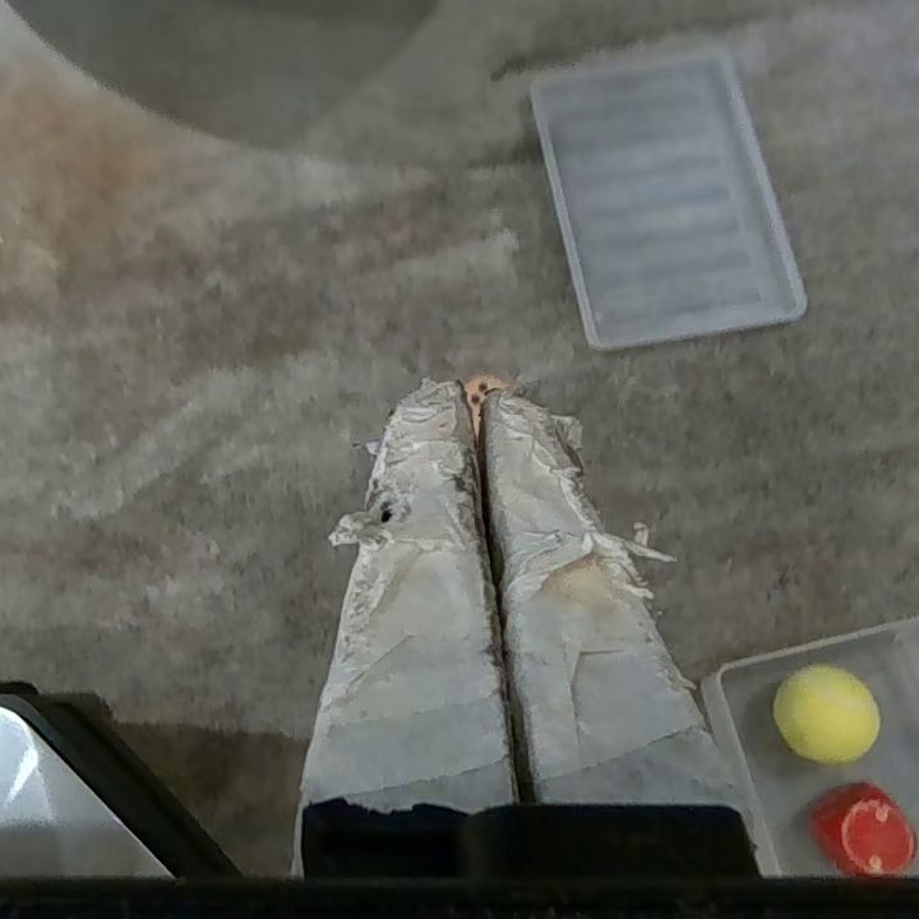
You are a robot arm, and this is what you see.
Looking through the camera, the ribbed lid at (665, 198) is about 71.0 cm away.
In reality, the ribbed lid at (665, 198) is 18.4 cm wide.
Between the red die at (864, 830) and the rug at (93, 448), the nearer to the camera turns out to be the red die.
